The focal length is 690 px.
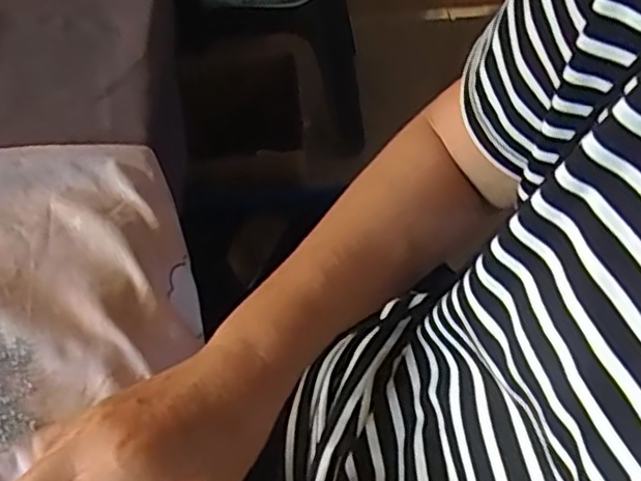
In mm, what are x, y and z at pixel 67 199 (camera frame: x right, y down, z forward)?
(-196, -32, 528)

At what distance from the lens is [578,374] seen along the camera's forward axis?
0.874ft

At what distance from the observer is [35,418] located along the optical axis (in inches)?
16.36

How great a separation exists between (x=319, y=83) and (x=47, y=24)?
0.54 m

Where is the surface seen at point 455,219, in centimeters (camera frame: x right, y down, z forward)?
(8.3, -1.3, 43.3)

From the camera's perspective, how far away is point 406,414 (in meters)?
0.38

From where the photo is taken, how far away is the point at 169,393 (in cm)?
33.2

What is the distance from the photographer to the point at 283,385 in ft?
1.16

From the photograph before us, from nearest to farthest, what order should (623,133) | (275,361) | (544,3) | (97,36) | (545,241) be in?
(623,133) → (545,241) → (544,3) → (275,361) → (97,36)

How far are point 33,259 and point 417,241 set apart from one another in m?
0.28

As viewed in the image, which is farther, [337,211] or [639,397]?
[337,211]

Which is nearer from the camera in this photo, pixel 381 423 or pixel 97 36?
pixel 381 423

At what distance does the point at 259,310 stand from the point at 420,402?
9.9 cm

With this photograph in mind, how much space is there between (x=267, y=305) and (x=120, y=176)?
0.776ft

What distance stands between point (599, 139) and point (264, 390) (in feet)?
0.63

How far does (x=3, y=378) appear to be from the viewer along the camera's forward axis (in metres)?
0.43

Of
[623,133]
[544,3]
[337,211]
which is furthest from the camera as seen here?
[337,211]

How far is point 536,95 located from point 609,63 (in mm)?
53

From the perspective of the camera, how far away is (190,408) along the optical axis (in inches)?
12.69

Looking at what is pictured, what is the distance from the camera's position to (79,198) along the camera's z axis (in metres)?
0.53

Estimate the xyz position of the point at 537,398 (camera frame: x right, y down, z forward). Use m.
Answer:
(0.087, 0.063, 0.285)

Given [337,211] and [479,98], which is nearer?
[479,98]

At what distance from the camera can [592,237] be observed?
25.8 cm
